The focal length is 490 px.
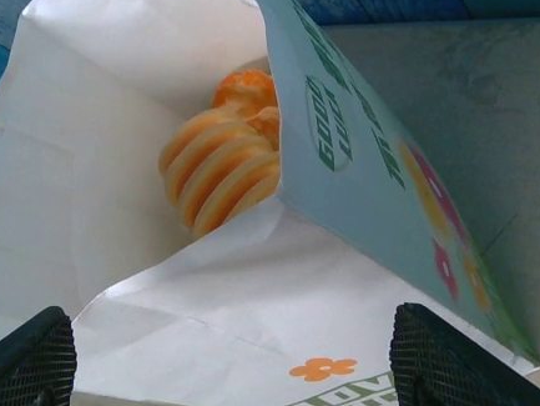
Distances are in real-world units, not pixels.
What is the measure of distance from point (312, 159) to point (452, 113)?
28.0 centimetres

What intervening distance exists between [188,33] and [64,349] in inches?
8.98

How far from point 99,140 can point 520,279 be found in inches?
10.63

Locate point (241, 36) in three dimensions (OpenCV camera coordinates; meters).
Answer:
(-0.017, -0.098, 0.282)

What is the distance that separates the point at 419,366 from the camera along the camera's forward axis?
0.285 feet

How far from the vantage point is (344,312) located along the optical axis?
15.9 cm

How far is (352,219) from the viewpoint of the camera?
13.5 cm

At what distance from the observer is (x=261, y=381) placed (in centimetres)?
19.2

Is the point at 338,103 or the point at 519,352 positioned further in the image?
the point at 519,352

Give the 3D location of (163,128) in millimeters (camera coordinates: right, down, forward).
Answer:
(-72, -51, 324)

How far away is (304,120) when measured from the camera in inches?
5.49

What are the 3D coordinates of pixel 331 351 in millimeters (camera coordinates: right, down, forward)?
(21, 52, 181)

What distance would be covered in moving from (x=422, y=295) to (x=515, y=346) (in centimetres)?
12.6

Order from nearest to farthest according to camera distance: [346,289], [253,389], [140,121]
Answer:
[346,289] → [253,389] → [140,121]

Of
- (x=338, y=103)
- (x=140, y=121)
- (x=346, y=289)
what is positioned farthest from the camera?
(x=140, y=121)

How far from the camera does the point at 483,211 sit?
33.8cm

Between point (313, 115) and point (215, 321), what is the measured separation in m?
0.068

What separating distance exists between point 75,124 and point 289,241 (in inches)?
8.26

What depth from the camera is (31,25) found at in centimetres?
25.4

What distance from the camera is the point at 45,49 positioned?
26.3 centimetres

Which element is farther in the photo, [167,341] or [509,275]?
[509,275]

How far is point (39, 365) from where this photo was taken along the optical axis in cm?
7.9

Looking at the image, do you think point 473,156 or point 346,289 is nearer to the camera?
point 346,289
